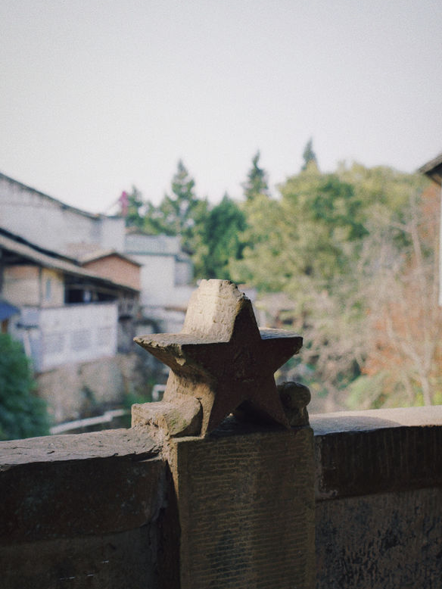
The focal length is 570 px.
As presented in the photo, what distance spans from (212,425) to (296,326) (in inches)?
789

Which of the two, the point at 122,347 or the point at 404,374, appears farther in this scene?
the point at 122,347

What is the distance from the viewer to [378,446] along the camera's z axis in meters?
1.76

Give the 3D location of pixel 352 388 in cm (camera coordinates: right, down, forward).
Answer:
(418, 300, 1817)

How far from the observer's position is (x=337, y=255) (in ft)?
71.7

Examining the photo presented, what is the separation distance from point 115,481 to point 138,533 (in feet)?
0.60

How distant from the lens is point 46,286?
15.3m

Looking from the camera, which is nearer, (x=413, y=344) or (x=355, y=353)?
(x=413, y=344)

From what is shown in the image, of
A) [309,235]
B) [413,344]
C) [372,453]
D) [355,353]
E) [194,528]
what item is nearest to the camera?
[194,528]

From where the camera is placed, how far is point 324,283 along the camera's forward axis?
2077 centimetres

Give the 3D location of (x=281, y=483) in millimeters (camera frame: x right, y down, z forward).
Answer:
(165, 512, 1544)

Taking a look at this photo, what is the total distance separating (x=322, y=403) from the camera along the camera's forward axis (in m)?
19.1

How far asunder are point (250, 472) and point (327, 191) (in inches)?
862

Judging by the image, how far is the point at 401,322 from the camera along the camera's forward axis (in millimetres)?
15898

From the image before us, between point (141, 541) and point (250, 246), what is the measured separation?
2823 cm

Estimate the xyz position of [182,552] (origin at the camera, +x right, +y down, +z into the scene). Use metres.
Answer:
(-0.10, 0.65, 1.42)

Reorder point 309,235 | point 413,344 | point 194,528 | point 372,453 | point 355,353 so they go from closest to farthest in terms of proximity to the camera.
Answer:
point 194,528 < point 372,453 < point 413,344 < point 355,353 < point 309,235

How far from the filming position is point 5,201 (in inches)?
679

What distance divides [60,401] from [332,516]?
15.1 meters

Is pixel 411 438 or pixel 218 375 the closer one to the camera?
pixel 218 375

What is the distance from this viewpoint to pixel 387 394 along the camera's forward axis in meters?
16.2

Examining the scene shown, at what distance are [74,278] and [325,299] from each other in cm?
835

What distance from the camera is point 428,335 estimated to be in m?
14.9
